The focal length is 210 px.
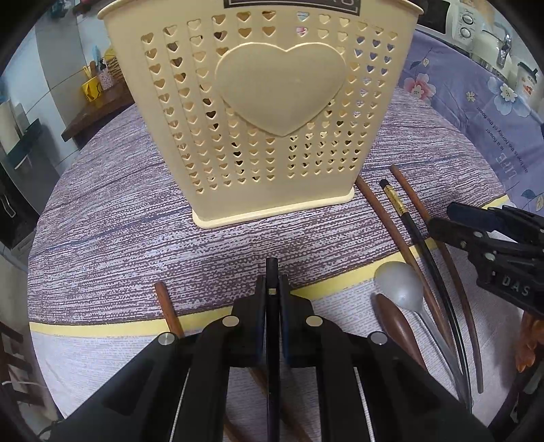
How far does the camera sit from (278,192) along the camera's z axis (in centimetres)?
14.1

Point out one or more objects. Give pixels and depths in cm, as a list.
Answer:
- metal spoon (398, 284): 12.4 cm
- black gold-banded chopstick (396, 201): 15.9 cm
- dark wooden handle (394, 316): 10.4 cm
- loose brown chopstick (166, 308): 11.6 cm
- cream utensil holder (272, 112): 8.5 cm

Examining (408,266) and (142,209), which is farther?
(142,209)

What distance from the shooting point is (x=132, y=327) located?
11.0cm

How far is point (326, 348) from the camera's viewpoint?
6.0cm

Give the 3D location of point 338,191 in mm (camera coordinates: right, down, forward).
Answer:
(51, -29, 154)

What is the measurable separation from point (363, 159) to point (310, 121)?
56 mm

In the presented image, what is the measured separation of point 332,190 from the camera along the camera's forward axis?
0.497 feet

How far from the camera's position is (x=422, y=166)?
19.3 centimetres

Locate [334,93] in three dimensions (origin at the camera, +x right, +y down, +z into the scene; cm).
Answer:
(2.9, -6.3, 8.0)

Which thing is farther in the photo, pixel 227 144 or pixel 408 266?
pixel 408 266

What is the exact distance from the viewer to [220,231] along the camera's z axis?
0.496ft

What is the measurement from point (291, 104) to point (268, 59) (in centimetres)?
2.6

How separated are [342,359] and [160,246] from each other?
14.3 cm

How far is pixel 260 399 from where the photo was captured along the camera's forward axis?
0.298 ft

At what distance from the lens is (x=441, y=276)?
4.91 inches

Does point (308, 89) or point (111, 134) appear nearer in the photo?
point (308, 89)

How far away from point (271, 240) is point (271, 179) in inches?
1.69
